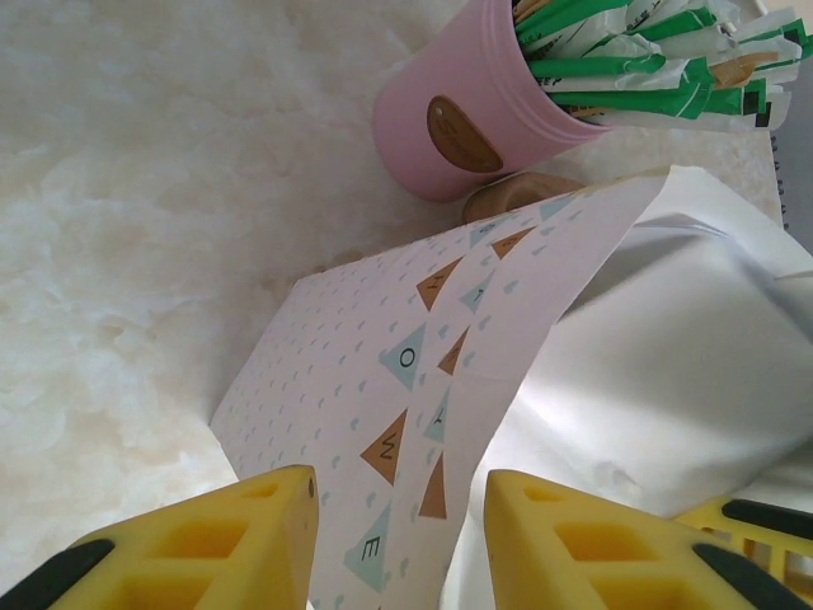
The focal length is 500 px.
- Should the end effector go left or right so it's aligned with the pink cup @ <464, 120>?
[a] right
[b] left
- a
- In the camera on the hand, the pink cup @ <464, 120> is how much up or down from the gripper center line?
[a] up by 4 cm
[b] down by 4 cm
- a
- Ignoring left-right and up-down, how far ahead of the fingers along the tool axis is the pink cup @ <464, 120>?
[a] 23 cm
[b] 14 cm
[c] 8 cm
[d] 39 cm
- a
